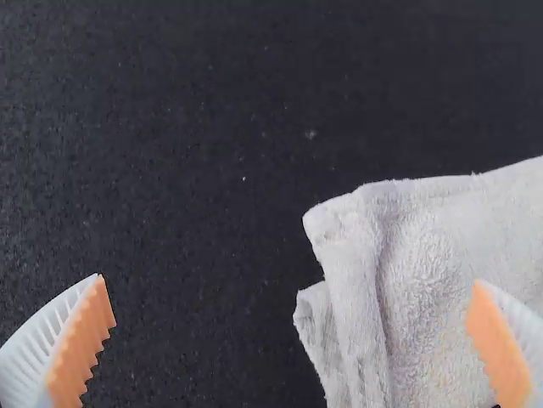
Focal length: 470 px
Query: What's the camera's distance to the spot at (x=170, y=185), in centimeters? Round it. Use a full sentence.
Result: The photo places the spot at (x=170, y=185) at a depth of 19 centimeters.
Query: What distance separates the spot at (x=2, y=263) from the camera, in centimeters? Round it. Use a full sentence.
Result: In camera coordinates, the spot at (x=2, y=263) has a depth of 17 centimeters.
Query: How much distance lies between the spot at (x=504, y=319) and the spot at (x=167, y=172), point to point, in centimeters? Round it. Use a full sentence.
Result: The actual distance between the spot at (x=504, y=319) and the spot at (x=167, y=172) is close to 14 centimeters.
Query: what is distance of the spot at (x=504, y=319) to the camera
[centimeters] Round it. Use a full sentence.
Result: Seen from the camera, the spot at (x=504, y=319) lies at a depth of 10 centimeters.
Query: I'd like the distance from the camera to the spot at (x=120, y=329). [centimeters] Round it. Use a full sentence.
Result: The camera sees the spot at (x=120, y=329) at a depth of 17 centimeters.
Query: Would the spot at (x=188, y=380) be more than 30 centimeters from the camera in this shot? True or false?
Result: false
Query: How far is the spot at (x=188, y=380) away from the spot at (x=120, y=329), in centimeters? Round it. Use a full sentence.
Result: The straight-line distance between the spot at (x=188, y=380) and the spot at (x=120, y=329) is 3 centimeters.
